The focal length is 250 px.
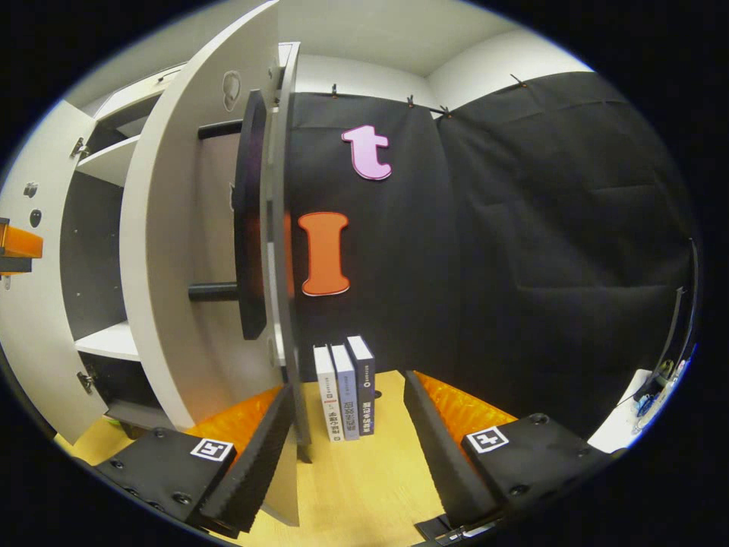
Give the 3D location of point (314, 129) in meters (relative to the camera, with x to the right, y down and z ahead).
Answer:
(-0.170, -0.616, 0.743)

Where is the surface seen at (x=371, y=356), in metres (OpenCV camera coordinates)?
(0.015, 0.170, 0.412)

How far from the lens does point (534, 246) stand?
63.4 cm

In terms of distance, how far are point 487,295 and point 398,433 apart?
0.59 m

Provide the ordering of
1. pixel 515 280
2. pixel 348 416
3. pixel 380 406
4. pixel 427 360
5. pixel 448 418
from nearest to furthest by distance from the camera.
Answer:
pixel 448 418 → pixel 348 416 → pixel 380 406 → pixel 515 280 → pixel 427 360

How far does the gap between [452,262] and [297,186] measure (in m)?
0.62

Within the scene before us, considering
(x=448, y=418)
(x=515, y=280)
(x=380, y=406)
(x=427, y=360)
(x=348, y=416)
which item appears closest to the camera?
(x=448, y=418)

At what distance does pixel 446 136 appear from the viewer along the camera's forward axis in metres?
0.89

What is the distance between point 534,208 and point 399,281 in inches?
21.75

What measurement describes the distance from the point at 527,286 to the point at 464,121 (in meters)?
0.81

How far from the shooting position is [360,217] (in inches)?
30.69

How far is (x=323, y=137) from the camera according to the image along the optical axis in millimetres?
752

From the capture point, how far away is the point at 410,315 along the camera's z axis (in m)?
0.82

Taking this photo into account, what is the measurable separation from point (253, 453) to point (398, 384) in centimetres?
71.9

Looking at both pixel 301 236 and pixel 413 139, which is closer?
pixel 301 236

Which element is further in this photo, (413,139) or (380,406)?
(413,139)

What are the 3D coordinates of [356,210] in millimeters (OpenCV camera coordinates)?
(-24, -236, 776)

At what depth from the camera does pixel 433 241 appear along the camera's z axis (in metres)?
0.84

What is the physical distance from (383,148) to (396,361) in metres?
0.90

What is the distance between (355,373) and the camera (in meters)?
0.39

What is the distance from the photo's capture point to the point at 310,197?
0.74 meters

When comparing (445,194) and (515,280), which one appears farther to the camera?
(445,194)

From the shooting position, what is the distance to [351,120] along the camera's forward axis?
783mm
